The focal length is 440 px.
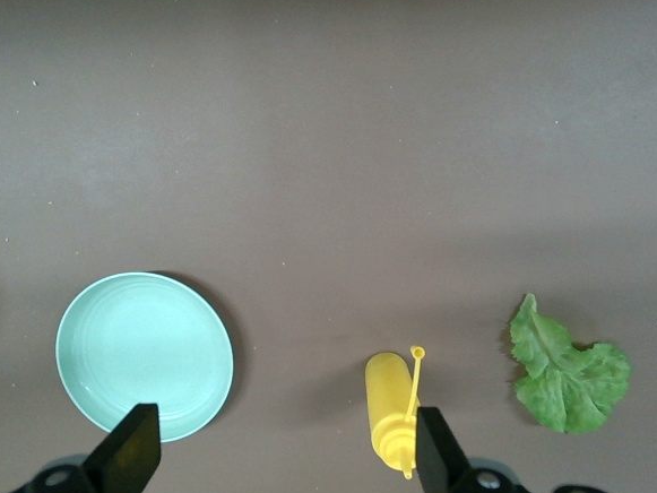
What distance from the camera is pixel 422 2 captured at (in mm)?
433

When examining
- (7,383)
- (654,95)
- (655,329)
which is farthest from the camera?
(7,383)

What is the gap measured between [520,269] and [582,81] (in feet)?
0.643

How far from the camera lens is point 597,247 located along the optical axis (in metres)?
0.462

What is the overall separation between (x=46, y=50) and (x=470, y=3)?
434mm

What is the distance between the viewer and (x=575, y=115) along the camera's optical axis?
17.44 inches

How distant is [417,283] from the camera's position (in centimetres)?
47.3

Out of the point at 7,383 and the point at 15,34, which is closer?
the point at 15,34

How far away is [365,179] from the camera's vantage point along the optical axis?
0.459 metres

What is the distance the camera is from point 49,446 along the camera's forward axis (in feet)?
1.698

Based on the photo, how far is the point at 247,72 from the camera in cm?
44.8

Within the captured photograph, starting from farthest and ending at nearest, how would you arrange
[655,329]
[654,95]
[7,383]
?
[7,383] > [655,329] > [654,95]

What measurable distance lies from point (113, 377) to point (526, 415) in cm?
47.4

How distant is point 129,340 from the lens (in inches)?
19.17

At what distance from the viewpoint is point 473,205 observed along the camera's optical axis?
459 millimetres

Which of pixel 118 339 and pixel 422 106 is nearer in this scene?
pixel 422 106

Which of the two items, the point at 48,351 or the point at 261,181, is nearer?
the point at 261,181

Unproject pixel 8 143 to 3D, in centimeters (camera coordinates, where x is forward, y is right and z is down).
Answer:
(46.7, -34.7, -11.2)

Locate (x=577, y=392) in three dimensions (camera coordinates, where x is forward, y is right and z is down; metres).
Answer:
(0.471, 0.270, 0.159)

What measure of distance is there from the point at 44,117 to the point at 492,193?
481mm

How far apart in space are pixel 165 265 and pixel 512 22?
43.5cm

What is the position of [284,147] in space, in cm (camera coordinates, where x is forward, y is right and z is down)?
(45.7, -4.6, -10.3)

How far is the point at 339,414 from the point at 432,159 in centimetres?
30.1
